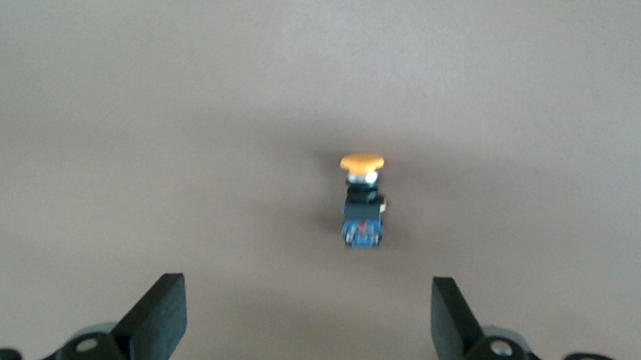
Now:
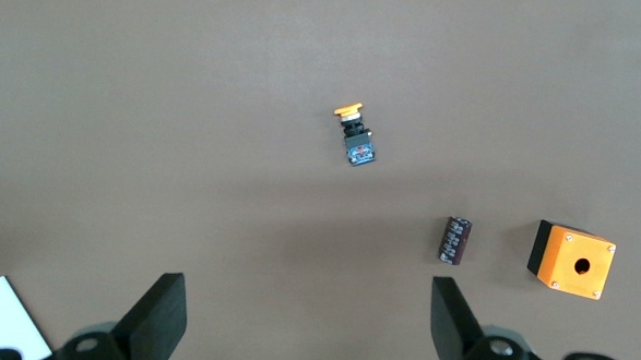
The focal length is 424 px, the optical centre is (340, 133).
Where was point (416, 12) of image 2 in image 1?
[504, 47]
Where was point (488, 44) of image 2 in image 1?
[599, 123]
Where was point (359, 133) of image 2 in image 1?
[368, 203]
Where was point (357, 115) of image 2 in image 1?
[373, 176]
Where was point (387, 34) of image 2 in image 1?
[451, 68]
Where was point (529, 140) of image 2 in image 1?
[615, 278]
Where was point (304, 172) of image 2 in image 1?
[278, 228]
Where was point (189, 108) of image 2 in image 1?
[146, 96]
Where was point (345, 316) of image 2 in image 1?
out of view
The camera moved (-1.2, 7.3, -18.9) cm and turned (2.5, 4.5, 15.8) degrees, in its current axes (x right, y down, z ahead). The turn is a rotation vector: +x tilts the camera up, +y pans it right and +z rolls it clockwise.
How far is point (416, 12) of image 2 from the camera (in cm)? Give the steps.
Same point in image 1: (504, 47)
Lens distortion: small
Without the rotation = (504, 47) rotated by (-2.5, -4.5, -15.8) degrees = (440, 32)
Shift in x = 440 − 416 = 24 px
Pixels from centre = 440 − 340 = 100 px
Depth = (focal length × move right − pixels from centre × move ahead) ÷ shift = (424 × (-1.2) − 100 × (-18.9)) ÷ 24 = (-508.8 − (-1890)) ÷ 24 = 1381.2 ÷ 24 = 57.6 cm
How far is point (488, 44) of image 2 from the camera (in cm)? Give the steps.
Same point in image 1: (599, 123)
Lens distortion: small
Without the rotation = (599, 123) rotated by (-2.5, -4.5, -15.8) degrees = (546, 79)
Shift in x = 546 − 488 = 58 px
Pixels from centre = 546 − 340 = 206 px
Depth = (focal length × move right − pixels from centre × move ahead) ÷ shift = (424 × (-1.2) − 206 × (-18.9)) ÷ 58 = (-508.8 − (-3893.4)) ÷ 58 = 3384.6 ÷ 58 = 58.4 cm
